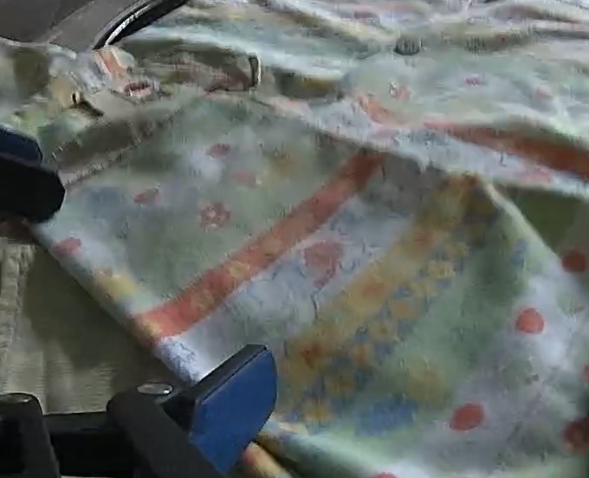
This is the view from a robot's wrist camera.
State how much farther from the camera the point at x=180, y=12 is than the point at x=50, y=162.

126 millimetres

Estimate how far from the lens the point at x=350, y=189 is.

215 millimetres

Can you tell how far the point at x=424, y=20 is from the camera?

340 millimetres

From the camera, how far is the point at x=372, y=184?

215 millimetres

Camera-to-point at x=588, y=172 range?

212 millimetres

